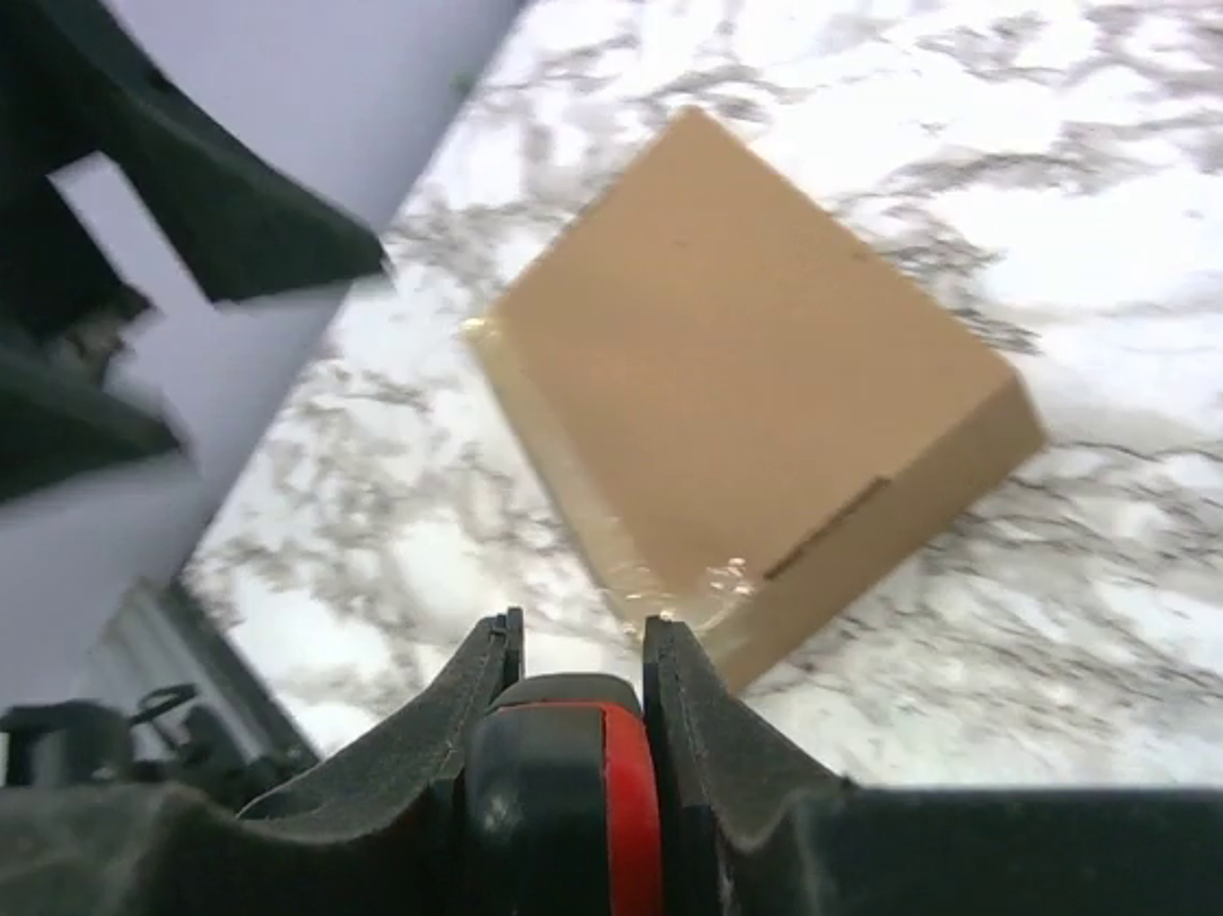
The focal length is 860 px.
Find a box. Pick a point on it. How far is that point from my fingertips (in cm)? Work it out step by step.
Where the fingertips would meet: pixel (596, 642), depth ≈ 14.9 cm
Box: pixel (751, 415), depth ≈ 36.6 cm
Forward = object depth − fingertip depth = 36.6 − 14.9 = 21.7 cm
Right of the fingertips ≈ 5.7 cm
Down from the fingertips ≈ -6.8 cm
Straight-line distance = √(forward² + right² + down²) = √(21.7² + 5.7² + (-6.8)²) = 23.4 cm
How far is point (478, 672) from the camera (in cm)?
11.3
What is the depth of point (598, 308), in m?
0.444
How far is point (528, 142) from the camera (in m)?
0.654
